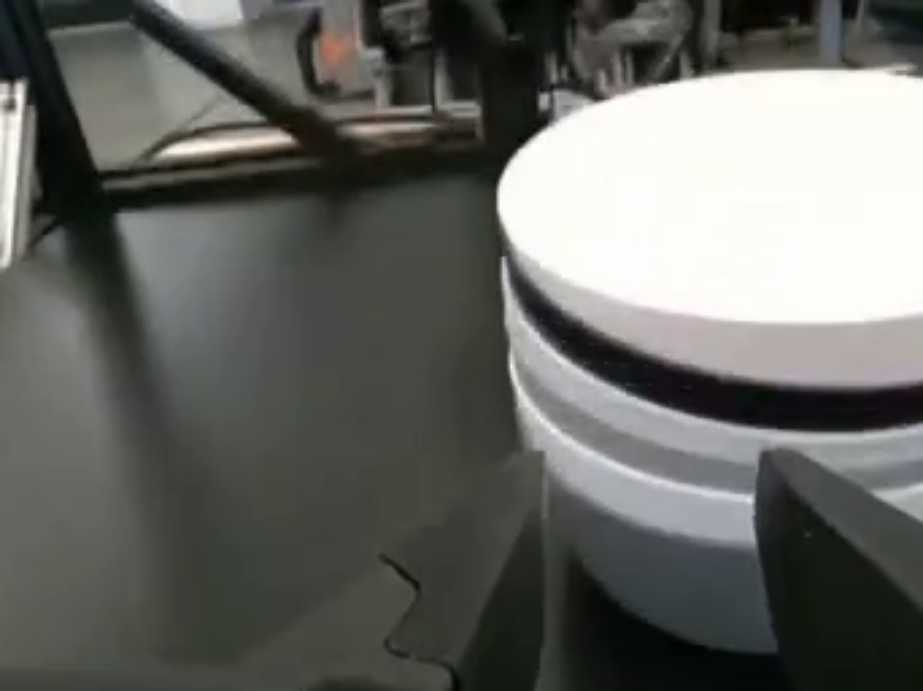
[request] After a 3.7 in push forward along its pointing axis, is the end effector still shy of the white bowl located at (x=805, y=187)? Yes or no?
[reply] Yes.
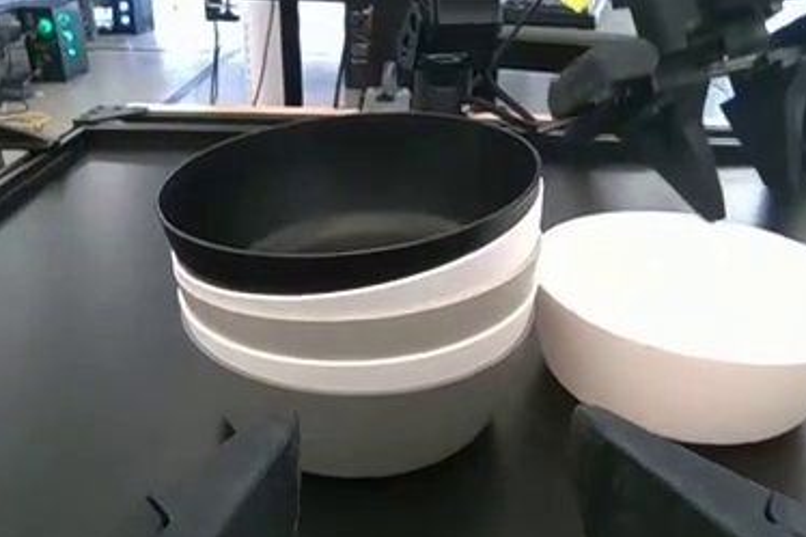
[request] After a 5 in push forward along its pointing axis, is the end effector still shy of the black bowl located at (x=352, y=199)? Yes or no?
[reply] Yes.
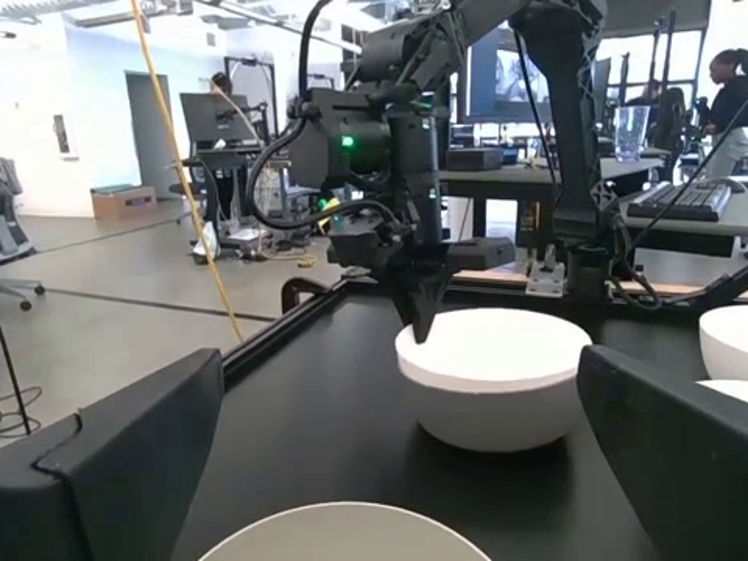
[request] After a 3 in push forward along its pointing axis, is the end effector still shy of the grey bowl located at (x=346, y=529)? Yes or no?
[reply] Yes.
